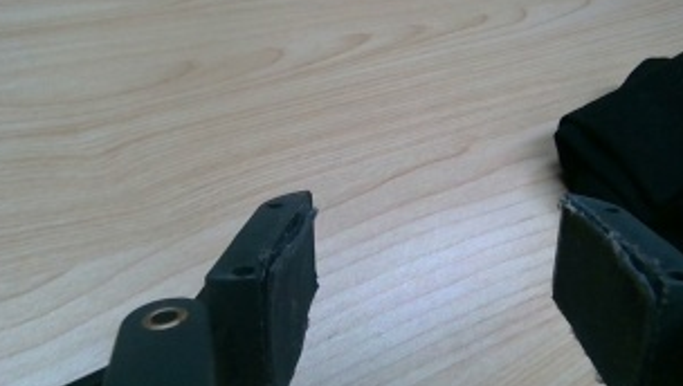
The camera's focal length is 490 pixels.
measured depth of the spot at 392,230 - 176 mm
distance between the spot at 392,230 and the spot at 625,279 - 111 mm
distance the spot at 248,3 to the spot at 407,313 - 196 mm
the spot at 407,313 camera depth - 154 mm
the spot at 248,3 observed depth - 270 mm
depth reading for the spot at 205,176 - 184 mm
